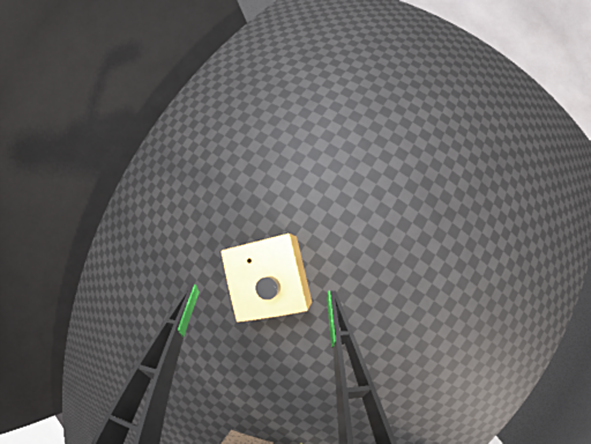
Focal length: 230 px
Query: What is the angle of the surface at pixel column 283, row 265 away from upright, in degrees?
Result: 90°
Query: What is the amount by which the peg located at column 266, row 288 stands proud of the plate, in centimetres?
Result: 1.0 centimetres
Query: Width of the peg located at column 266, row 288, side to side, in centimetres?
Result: 1.7 centimetres
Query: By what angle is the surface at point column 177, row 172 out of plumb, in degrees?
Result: 90°
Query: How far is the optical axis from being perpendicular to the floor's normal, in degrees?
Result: 77°
